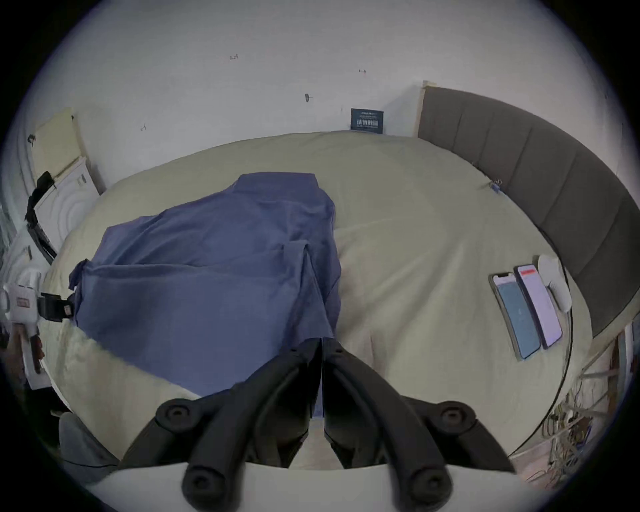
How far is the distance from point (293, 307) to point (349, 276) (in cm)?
8.0

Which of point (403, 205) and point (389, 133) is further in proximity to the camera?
point (389, 133)

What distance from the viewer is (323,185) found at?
0.38 metres

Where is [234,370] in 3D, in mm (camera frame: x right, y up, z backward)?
(-87, -115, -157)

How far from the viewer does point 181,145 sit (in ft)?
2.47

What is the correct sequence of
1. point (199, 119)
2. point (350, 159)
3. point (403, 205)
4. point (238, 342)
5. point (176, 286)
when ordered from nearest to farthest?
point (238, 342) → point (176, 286) → point (403, 205) → point (350, 159) → point (199, 119)

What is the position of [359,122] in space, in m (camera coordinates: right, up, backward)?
(0.203, 0.696, -0.813)

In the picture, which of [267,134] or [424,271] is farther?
[267,134]

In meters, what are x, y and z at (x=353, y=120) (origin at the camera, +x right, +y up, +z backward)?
(0.172, 0.701, -0.806)

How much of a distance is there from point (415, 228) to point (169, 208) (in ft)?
1.64

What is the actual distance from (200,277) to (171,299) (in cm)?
5.4

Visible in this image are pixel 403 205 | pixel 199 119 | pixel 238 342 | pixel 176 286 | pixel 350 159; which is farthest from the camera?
pixel 199 119

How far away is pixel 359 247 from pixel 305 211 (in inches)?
3.96

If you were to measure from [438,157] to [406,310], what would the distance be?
58.9 centimetres

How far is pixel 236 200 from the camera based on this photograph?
0.31 metres

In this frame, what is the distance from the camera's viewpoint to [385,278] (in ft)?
0.74

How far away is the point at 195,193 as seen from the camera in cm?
39.2

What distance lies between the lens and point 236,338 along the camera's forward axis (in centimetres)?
17.9

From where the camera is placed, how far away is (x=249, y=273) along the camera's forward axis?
23.0 centimetres

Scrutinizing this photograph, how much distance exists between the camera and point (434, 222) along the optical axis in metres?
0.29

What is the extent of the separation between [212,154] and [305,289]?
0.78m

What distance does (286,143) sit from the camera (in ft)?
2.11
